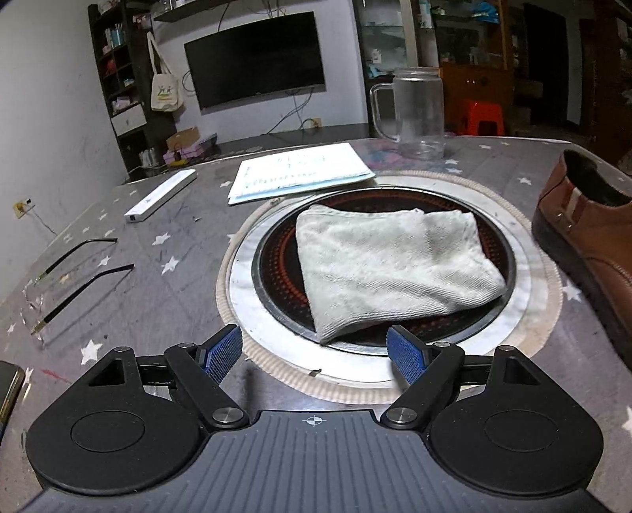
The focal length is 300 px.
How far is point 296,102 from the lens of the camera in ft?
6.754

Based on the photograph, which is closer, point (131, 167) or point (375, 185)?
point (375, 185)

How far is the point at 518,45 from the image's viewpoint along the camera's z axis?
2460 mm

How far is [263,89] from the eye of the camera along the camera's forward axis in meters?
1.977

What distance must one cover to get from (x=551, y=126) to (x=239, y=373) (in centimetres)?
480.4

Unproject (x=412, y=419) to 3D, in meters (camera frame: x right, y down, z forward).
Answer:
(0.022, 0.037, 0.058)

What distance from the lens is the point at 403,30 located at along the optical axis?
137.6 centimetres

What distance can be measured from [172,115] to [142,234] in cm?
236.1

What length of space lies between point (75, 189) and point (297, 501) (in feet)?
7.375

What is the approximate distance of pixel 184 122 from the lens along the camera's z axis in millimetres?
2150

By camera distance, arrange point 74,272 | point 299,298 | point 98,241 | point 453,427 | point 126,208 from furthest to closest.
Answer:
1. point 126,208
2. point 98,241
3. point 74,272
4. point 299,298
5. point 453,427

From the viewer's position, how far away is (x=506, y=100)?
6.005ft

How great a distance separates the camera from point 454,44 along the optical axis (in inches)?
69.38

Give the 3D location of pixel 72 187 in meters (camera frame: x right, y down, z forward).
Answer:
(-1.646, -0.491, 1.460)

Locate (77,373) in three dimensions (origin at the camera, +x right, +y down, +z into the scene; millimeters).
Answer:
(-192, 92, 167)

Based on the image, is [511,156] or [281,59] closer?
[511,156]

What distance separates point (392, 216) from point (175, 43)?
2510 mm

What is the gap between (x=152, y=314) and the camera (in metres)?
0.216

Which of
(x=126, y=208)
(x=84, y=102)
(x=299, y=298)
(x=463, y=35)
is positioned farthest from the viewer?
(x=463, y=35)

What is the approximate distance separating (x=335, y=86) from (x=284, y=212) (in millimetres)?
2075

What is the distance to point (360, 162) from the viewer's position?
405 mm

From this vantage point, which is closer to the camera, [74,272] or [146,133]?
[74,272]

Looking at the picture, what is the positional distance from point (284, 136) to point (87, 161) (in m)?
1.515
